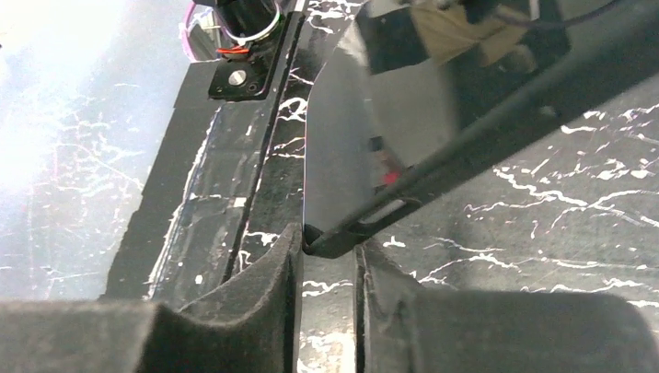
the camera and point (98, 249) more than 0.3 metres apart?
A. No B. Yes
B
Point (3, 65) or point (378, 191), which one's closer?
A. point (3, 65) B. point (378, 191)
B
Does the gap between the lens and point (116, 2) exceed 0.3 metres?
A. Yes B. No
A
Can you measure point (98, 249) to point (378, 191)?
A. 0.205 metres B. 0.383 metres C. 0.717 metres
B
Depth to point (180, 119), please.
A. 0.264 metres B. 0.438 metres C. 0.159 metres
B
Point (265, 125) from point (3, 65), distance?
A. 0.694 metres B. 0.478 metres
B
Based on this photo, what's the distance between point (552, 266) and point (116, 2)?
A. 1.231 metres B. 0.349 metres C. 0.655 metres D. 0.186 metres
C
